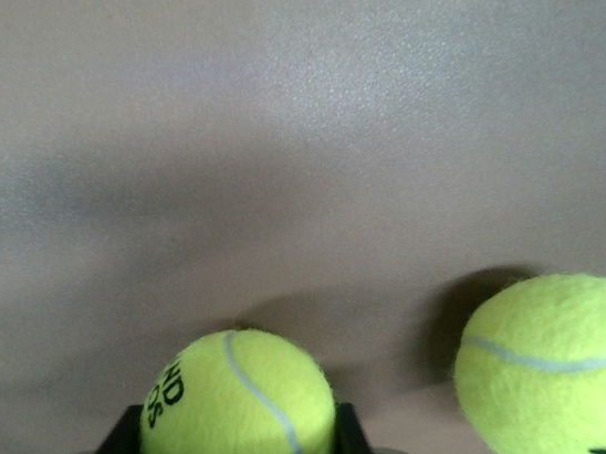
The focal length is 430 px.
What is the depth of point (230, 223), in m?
0.156
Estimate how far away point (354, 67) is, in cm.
14.1
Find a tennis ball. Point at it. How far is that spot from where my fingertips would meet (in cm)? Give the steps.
Where the fingertips would meet: at (240, 422), depth ≈ 16.4 cm
Tennis ball: at (238, 426), depth ≈ 12.1 cm
Ahead = object depth - fingertip depth = 12.1 - 16.4 = -4.3 cm
Right of the fingertips ≈ 0.2 cm
Down from the fingertips ≈ -1.5 cm
Distance = √(ahead² + right² + down²) = √((-4.3)² + 0.2² + (-1.5)²) = 4.6 cm
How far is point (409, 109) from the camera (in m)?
0.145
